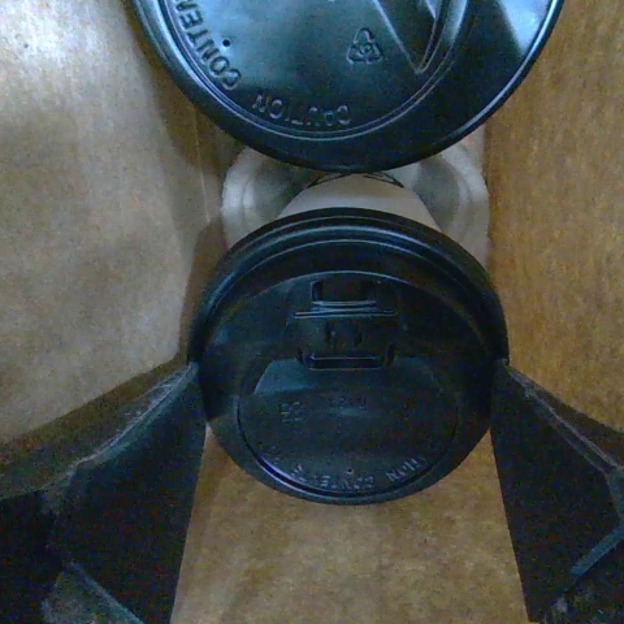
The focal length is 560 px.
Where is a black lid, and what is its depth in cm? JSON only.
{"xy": [347, 343], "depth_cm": 13.7}
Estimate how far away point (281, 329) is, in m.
0.136
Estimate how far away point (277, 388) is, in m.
0.142
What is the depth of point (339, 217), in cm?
13.8
